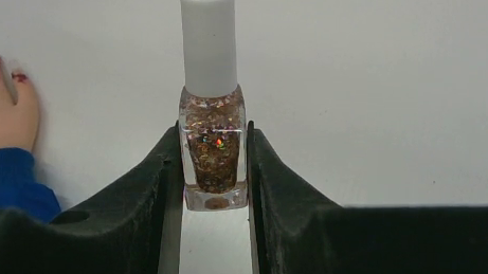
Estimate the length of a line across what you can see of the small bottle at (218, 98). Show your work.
Actual size ≈ 1.9 cm
Endpoints: (181, 99), (242, 98)
Apparent size = √((242 - 181)² + (99 - 98)²) = 61 px
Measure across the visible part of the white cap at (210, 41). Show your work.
Actual size ≈ 1.5 cm
Endpoints: (183, 42), (235, 41)
Apparent size = √((235 - 183)² + (42 - 41)²) = 52 px
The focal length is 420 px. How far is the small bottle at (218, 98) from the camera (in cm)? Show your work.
Distance from the camera = focal length · actual size / apparent size = 420 · 1.9 / 61 = 13.1 cm
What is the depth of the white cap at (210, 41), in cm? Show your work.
Distance from the camera = focal length · actual size / apparent size = 420 · 1.5 / 52 = 12.1 cm
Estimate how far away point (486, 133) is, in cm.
34.6
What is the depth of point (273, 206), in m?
0.081
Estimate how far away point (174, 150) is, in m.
0.124
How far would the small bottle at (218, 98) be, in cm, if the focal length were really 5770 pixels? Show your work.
Distance from the camera = focal length · actual size / apparent size = 5770 · 1.9 / 61 = 179.7 cm
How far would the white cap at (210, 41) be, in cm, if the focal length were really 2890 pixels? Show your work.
Distance from the camera = focal length · actual size / apparent size = 2890 · 1.5 / 52 = 83.4 cm
